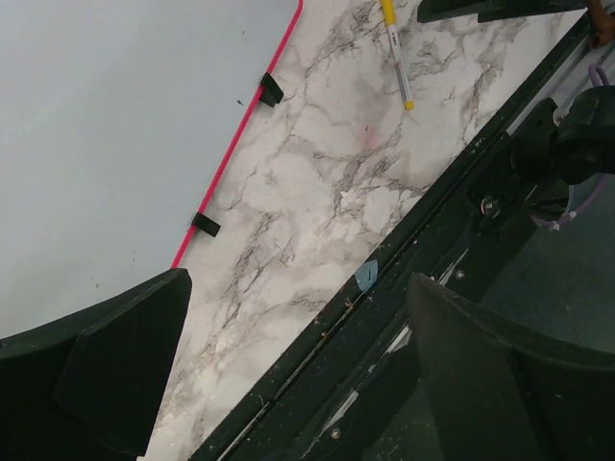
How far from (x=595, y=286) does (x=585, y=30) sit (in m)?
0.382

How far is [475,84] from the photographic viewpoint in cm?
48.9

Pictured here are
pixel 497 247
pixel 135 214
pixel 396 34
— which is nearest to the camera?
pixel 135 214

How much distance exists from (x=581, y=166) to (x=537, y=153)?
70 millimetres

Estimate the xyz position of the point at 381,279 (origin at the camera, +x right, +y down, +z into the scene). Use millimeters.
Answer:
(83, 53, 443)

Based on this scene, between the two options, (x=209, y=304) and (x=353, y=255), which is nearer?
(x=209, y=304)

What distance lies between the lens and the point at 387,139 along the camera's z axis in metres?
0.446

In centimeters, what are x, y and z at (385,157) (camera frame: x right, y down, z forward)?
(8.9, -9.1, 44.5)

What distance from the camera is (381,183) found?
17.42 inches

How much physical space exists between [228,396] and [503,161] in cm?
44.1

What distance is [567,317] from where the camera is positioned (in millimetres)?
528

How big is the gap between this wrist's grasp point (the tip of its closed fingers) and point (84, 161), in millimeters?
214

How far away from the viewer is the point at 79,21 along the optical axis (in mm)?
253

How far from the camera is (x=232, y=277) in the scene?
385mm

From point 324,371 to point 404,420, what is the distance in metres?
0.121

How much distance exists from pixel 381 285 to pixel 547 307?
0.259 meters

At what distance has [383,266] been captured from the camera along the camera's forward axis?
1.462ft

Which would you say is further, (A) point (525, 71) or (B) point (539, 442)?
(A) point (525, 71)

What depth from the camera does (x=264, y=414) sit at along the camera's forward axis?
39.6 cm

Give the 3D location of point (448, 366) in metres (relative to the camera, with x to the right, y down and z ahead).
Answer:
(0.038, 0.036, 0.104)

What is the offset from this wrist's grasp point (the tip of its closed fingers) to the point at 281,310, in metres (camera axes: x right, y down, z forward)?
(-0.025, 0.062, 0.252)

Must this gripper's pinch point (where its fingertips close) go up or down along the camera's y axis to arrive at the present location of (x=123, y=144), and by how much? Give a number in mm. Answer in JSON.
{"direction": "up", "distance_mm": 89}

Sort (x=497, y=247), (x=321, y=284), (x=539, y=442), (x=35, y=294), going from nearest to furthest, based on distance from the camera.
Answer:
(x=539, y=442)
(x=35, y=294)
(x=321, y=284)
(x=497, y=247)

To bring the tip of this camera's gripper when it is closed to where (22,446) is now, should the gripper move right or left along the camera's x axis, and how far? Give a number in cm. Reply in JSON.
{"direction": "left", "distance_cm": 4.7}

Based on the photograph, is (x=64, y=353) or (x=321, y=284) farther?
(x=321, y=284)

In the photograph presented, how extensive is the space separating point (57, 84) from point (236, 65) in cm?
15.0

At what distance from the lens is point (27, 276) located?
0.262 m
